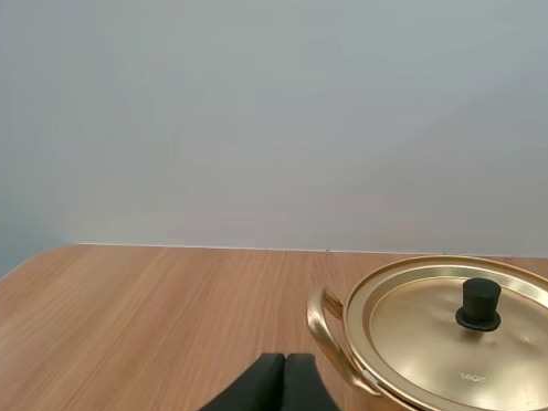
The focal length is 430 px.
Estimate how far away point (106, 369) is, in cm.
33.2
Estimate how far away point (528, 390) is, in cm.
23.0
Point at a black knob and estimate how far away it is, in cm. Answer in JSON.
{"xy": [478, 315], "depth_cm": 26.3}
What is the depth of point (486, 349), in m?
0.251
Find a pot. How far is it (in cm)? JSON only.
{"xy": [482, 364], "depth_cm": 24.3}
